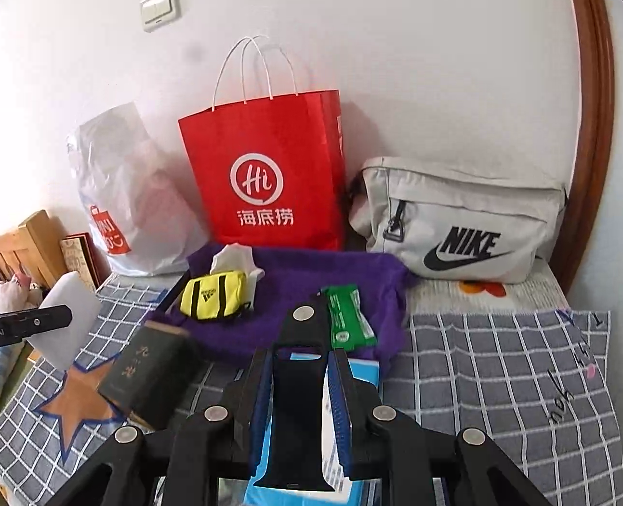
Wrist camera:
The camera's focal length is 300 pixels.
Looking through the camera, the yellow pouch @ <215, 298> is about 39.8 cm away.
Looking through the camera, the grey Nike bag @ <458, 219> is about 38.3 cm away.
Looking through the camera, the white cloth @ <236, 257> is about 44.1 cm away.
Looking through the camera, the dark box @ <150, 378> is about 26.3 cm away.
